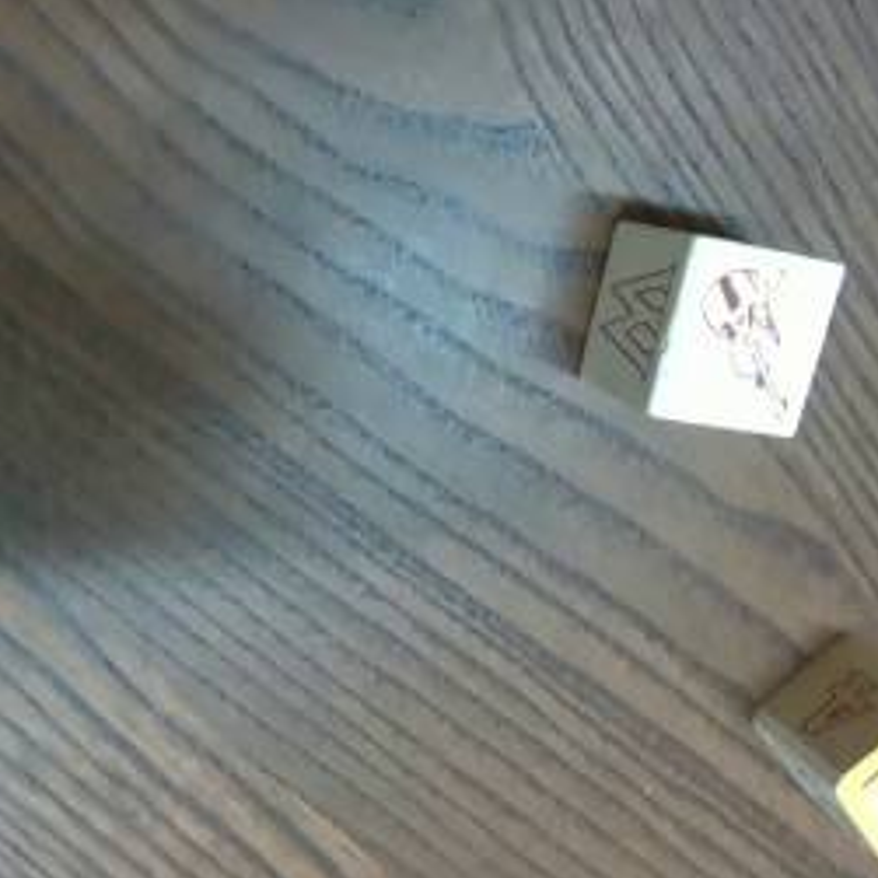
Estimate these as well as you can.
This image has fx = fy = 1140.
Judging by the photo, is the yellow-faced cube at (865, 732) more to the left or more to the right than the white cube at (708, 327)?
right
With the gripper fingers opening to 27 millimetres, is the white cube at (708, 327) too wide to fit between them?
Yes.
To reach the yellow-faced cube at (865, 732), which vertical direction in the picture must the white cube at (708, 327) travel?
down
